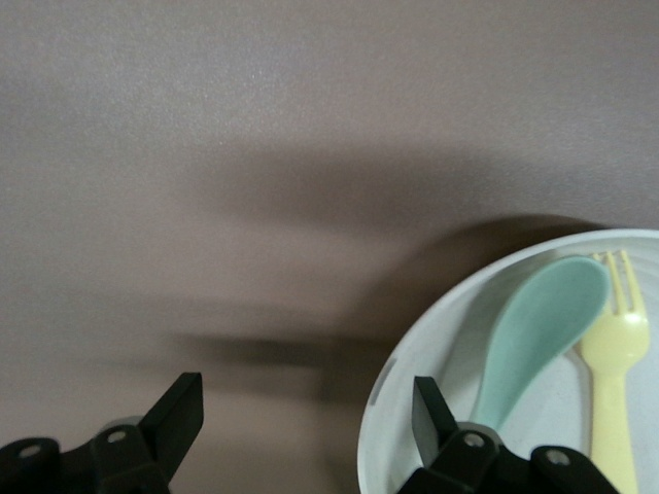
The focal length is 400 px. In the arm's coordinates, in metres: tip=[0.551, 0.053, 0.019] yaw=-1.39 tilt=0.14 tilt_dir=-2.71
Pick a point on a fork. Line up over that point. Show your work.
Fork: at (616, 342)
Going straight down, the gripper lands at: (309, 369)
Error right in the image ≈ 0.134 m
Error up in the image ≈ 0.018 m
Image right, in the arm's axes = (cos(yaw), sin(yaw)) = (cos(-1.39), sin(-1.39)) = (0.180, -0.984)
Image up, in the arm's axes = (-sin(yaw), cos(yaw)) = (0.984, 0.180)
Move = error right * image right + error up * image up = 0.134 * (0.180, -0.984) + 0.018 * (0.984, 0.180) = (0.042, -0.129) m
Target = tip + move = (0.551, 0.053) + (0.042, -0.129) = (0.593, -0.076) m
Distance to move = sqrt(0.042^2 + (-0.129)^2) = 0.136 m
Lined up already (within 0.02 m)? 0.136 >= 0.02, so no
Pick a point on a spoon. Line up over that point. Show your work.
Spoon: at (557, 304)
Going straight down, the gripper lands at: (309, 369)
Error right in the image ≈ 0.105 m
Error up in the image ≈ 0.038 m
Image right, in the arm's axes = (cos(yaw), sin(yaw)) = (cos(-1.39), sin(-1.39)) = (0.180, -0.984)
Image up, in the arm's axes = (-sin(yaw), cos(yaw)) = (0.984, 0.180)
Move = error right * image right + error up * image up = 0.105 * (0.180, -0.984) + 0.038 * (0.984, 0.180) = (0.056, -0.096) m
Target = tip + move = (0.551, 0.053) + (0.056, -0.096) = (0.607, -0.043) m
Distance to move = sqrt(0.056^2 + (-0.096)^2) = 0.111 m
Lined up already (within 0.02 m)? 0.111 >= 0.02, so no
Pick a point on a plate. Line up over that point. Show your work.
Plate: at (445, 345)
Going straight down, the gripper lands at: (309, 369)
Error right in the image ≈ 0.065 m
Error up in the image ≈ 0.010 m
Image right, in the arm's axes = (cos(yaw), sin(yaw)) = (cos(-1.39), sin(-1.39)) = (0.180, -0.984)
Image up, in the arm's axes = (-sin(yaw), cos(yaw)) = (0.984, 0.180)
Move = error right * image right + error up * image up = 0.065 * (0.180, -0.984) + 0.010 * (0.984, 0.180) = (0.022, -0.062) m
Target = tip + move = (0.551, 0.053) + (0.022, -0.062) = (0.573, -0.009) m
Distance to move = sqrt(0.022^2 + (-0.062)^2) = 0.066 m
Lined up already (within 0.02 m)? 0.066 >= 0.02, so no
